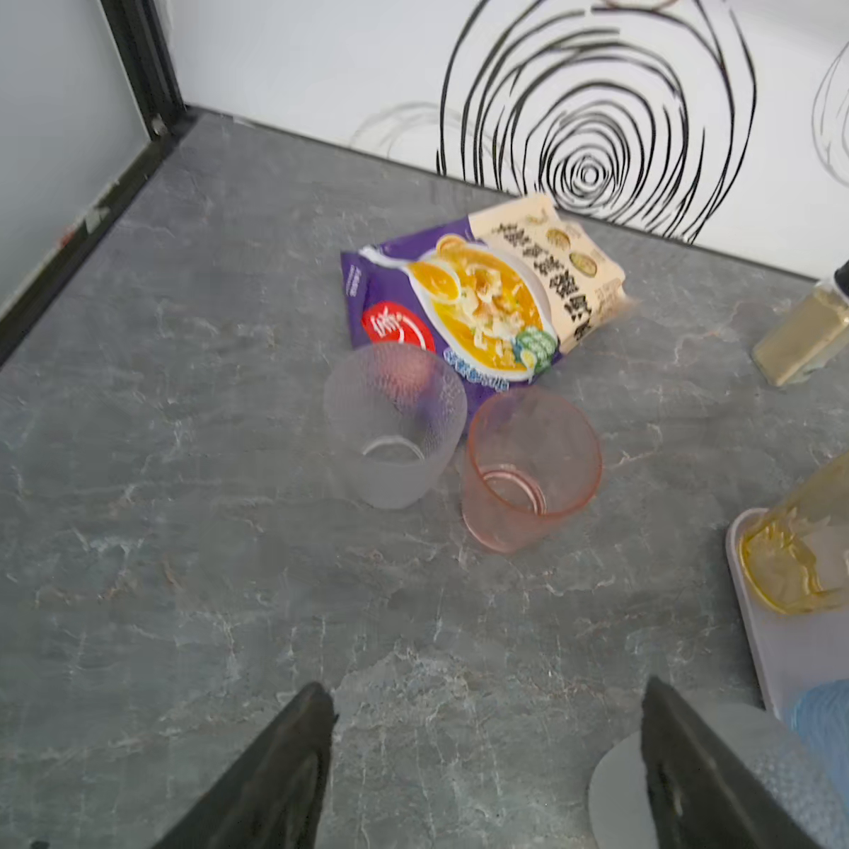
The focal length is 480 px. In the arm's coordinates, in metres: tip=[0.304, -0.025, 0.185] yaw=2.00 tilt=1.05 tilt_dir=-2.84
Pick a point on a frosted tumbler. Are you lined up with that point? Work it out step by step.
Frosted tumbler: pixel (401, 446)
Spot straight below the gripper: (408, 740)
Gap right in the picture ~ -0.017 m
Gap up in the picture ~ 0.157 m
Picture right, in the arm's axes = (cos(yaw), sin(yaw)) = (cos(2.00), sin(2.00)) = (-0.416, 0.909)
Picture up, in the arm's axes = (-sin(yaw), cos(yaw)) = (-0.909, -0.416)
Move = gap right * picture right + gap up * picture up = -0.017 * (-0.416, 0.909) + 0.157 * (-0.909, -0.416) = (-0.136, -0.081) m
Goal = tip + move = (0.304, -0.025) + (-0.136, -0.081) = (0.168, -0.106) m
Distance to move = sqrt((-0.136)**2 + (-0.081)**2) = 0.158 m
Lined up (within 0.02 m)? 0.158 >= 0.02, so no
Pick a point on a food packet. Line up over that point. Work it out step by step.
Food packet: pixel (495, 287)
Spot straight below the gripper: (408, 740)
Gap right in the picture ~ 0.045 m
Gap up in the picture ~ 0.290 m
Picture right, in the arm's axes = (cos(yaw), sin(yaw)) = (cos(2.00), sin(2.00)) = (-0.416, 0.909)
Picture up, in the arm's axes = (-sin(yaw), cos(yaw)) = (-0.909, -0.416)
Move = gap right * picture right + gap up * picture up = 0.045 * (-0.416, 0.909) + 0.290 * (-0.909, -0.416) = (-0.282, -0.080) m
Goal = tip + move = (0.304, -0.025) + (-0.282, -0.080) = (0.022, -0.105) m
Distance to move = sqrt((-0.282)**2 + (-0.080)**2) = 0.293 m
Lined up before moving (within 0.02 m)? 0.293 >= 0.02, so no
